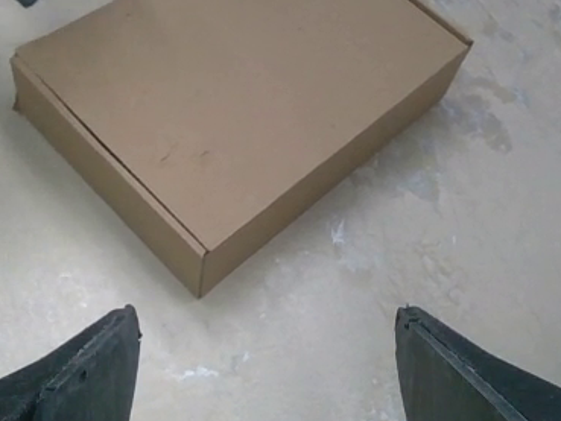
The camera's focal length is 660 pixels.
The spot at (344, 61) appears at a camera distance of 44 centimeters.
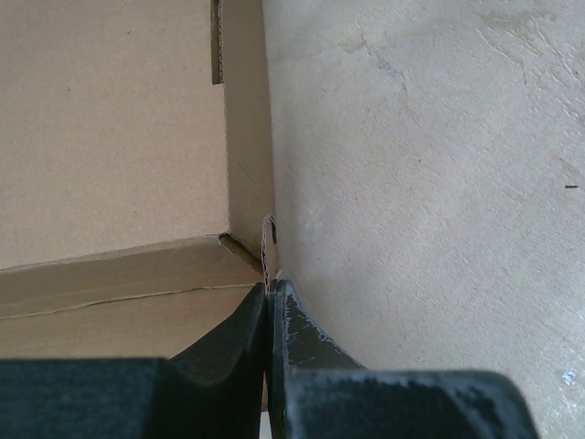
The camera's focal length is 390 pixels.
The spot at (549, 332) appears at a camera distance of 15 centimeters.
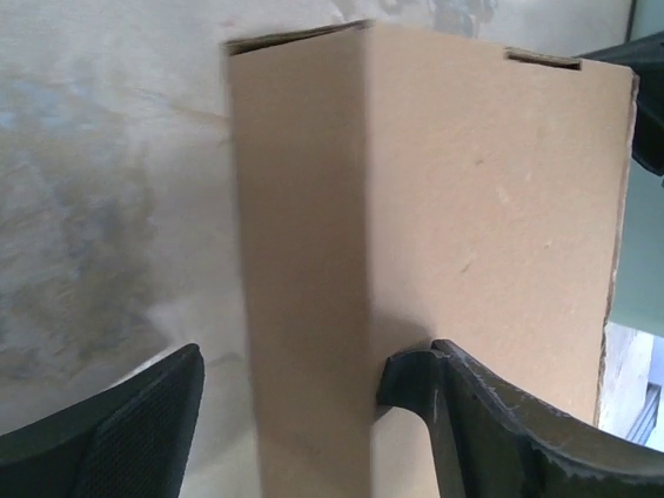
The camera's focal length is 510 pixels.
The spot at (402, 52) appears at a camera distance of 12 centimeters.
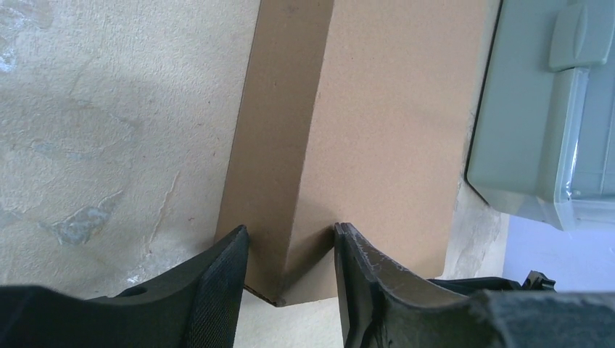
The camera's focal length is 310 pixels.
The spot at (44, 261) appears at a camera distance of 12 centimeters.
